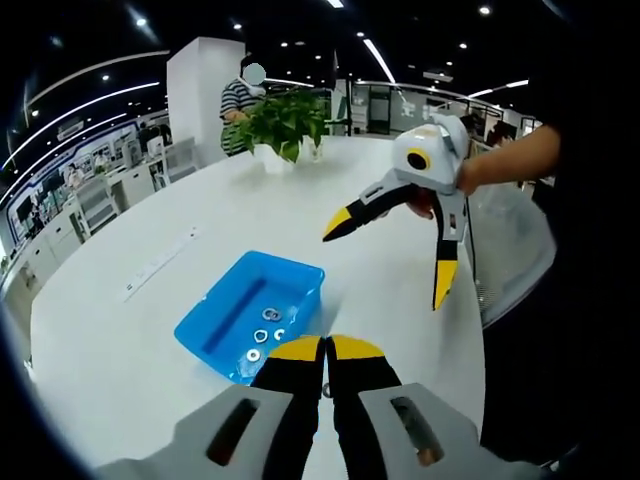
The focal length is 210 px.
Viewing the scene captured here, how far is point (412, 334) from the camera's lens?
234 mm

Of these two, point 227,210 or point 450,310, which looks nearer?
point 450,310

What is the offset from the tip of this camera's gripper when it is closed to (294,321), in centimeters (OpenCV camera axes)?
(-3.4, 2.5, 9.0)

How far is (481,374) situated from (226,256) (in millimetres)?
451

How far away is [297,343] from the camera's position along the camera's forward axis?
9.8 cm

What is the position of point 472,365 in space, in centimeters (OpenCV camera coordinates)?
(18.4, 15.5, 18.0)

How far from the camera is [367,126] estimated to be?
5.42m

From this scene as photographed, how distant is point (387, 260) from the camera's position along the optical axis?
1.169 ft

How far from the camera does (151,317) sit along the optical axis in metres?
0.24

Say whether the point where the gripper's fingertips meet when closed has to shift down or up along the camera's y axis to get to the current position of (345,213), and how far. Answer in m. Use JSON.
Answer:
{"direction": "up", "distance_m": 0.092}

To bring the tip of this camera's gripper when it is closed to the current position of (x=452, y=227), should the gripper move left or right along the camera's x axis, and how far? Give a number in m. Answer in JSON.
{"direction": "right", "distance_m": 0.133}

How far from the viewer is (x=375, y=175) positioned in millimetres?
751

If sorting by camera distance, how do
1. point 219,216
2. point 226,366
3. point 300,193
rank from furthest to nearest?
point 300,193, point 219,216, point 226,366

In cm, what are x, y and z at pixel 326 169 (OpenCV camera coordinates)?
(0.8, -28.5, 81.3)

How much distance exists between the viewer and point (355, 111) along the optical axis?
526.9cm

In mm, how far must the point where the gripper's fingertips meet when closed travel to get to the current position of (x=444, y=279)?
127

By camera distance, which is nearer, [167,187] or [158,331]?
[158,331]

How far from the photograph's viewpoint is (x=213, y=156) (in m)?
2.63

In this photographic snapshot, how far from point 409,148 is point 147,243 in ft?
1.95

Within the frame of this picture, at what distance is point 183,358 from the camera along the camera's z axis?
0.638 ft

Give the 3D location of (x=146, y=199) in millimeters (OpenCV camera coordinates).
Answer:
(-802, -186, 687)

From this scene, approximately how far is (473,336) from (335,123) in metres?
2.07

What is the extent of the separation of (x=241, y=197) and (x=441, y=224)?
56.0cm

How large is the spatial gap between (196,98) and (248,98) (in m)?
1.80

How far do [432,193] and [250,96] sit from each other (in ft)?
5.25

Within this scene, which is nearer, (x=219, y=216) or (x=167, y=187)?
(x=219, y=216)

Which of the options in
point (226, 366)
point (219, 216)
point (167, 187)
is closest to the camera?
point (226, 366)
